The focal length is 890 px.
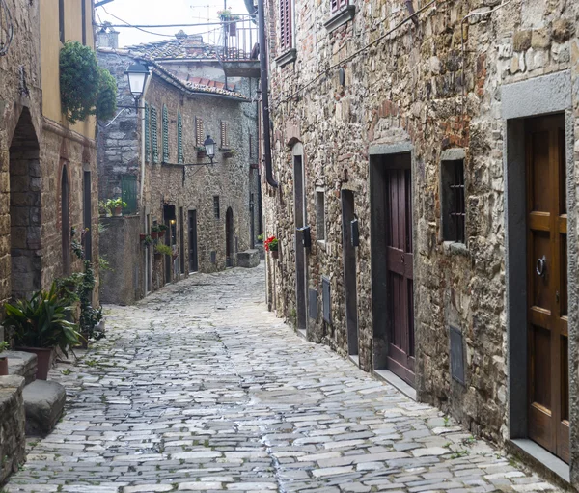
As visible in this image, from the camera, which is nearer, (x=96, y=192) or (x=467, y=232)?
(x=467, y=232)

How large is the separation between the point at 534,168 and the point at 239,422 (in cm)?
297

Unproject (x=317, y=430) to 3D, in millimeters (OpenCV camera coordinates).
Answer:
(192, 1290, 6234)

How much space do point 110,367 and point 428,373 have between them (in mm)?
4178

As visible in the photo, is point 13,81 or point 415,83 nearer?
point 415,83

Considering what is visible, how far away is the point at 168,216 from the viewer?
24.8 m

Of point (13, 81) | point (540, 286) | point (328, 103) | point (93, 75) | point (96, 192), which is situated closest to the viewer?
point (540, 286)

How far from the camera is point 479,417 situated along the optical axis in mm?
5660

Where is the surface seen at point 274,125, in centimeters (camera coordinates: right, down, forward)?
(-24, -191, 1413)

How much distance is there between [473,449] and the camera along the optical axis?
5.45 m

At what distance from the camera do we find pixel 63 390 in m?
6.92

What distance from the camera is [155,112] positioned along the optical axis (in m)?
22.8

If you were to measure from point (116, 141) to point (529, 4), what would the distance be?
17.1m

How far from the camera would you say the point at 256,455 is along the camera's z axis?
5.62 m

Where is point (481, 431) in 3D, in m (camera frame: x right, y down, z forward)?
(1.21, 1.17, 5.64)

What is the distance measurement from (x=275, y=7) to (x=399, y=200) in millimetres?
7010

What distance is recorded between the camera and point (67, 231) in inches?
474

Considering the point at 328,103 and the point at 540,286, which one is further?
the point at 328,103

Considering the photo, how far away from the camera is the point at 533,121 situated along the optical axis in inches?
194

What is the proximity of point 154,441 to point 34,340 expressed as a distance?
112 inches

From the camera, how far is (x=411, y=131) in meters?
6.93

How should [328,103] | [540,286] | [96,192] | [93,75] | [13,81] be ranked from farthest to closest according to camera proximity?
[96,192], [93,75], [328,103], [13,81], [540,286]

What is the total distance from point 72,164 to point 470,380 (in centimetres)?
834
